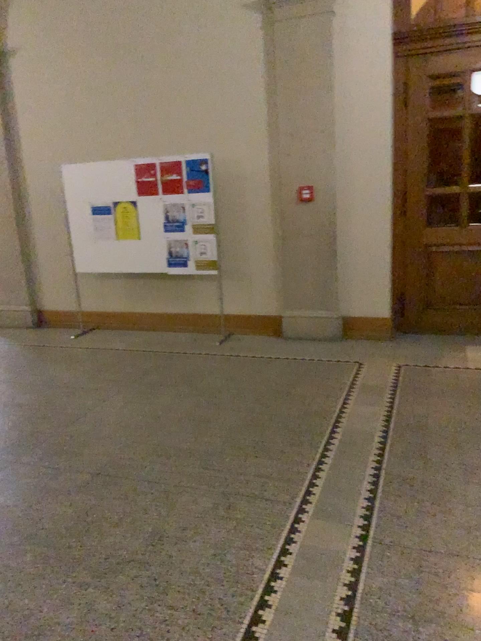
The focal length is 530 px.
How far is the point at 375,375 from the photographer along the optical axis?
4.41 meters

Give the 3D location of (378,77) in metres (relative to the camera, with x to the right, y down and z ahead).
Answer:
(1.28, -2.18, 4.93)

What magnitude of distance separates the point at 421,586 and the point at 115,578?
4.07 ft

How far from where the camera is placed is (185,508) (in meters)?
2.70

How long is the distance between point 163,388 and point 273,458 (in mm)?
1500

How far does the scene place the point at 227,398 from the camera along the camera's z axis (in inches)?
161

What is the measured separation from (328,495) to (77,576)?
49.2 inches

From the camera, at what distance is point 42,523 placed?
2645 millimetres

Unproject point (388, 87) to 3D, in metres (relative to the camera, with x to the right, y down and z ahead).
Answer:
(1.37, -2.08, 4.92)

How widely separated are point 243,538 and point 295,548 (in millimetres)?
247

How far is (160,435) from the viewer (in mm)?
3529

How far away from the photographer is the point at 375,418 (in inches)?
142

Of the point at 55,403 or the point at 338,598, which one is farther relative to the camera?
the point at 55,403

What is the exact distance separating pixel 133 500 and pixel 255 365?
7.21 ft

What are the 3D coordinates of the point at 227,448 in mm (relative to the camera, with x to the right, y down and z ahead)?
(-71, 835, 3307)

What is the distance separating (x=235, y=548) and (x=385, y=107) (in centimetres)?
413

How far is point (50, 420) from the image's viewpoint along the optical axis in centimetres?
387

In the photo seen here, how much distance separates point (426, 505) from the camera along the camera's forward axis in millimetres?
2602

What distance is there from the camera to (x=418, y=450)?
3.14 metres
